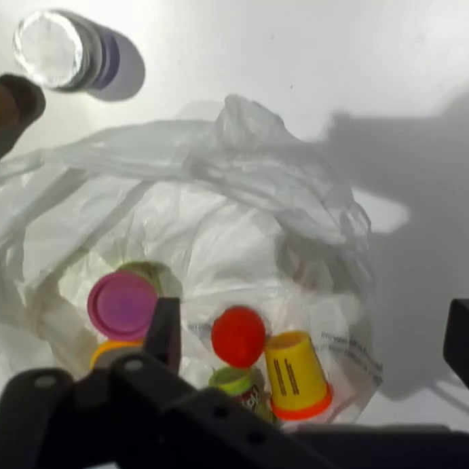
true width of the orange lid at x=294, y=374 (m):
0.04
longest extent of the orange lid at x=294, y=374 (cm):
7
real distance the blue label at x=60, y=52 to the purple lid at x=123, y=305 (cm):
17
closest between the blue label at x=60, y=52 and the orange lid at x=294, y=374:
blue label
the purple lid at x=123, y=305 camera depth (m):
0.36
